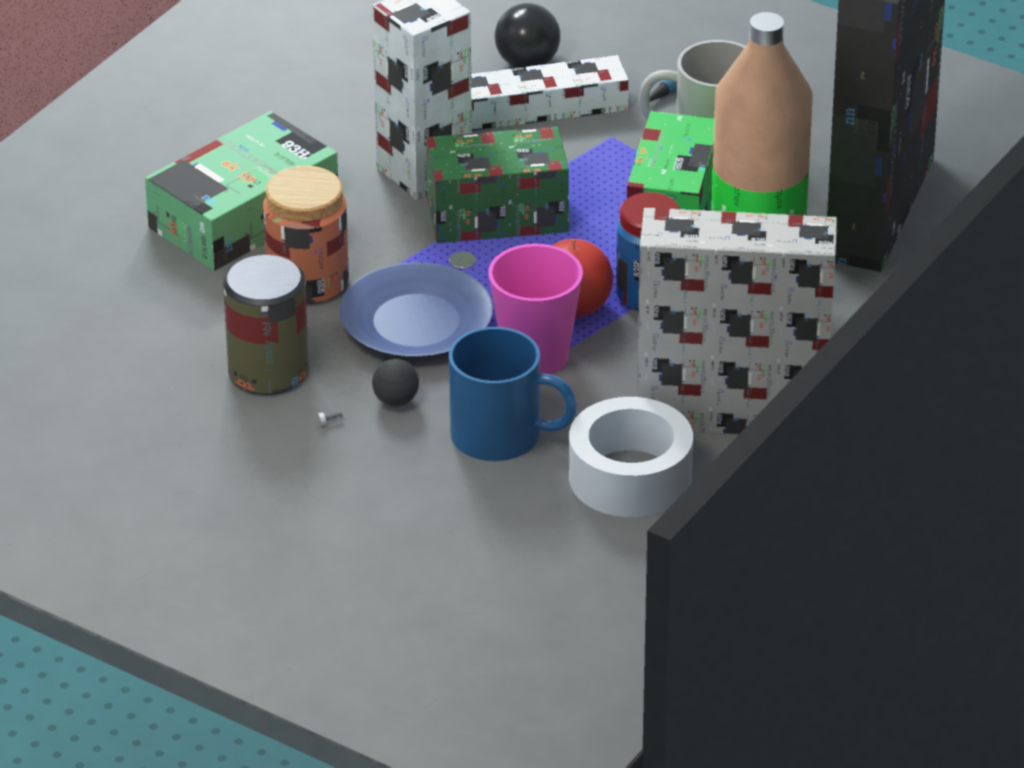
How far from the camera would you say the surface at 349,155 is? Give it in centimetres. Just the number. 417
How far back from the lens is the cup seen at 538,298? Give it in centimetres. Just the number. 392
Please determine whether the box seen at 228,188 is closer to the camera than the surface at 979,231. no
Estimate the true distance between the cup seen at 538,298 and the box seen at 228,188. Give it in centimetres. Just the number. 33
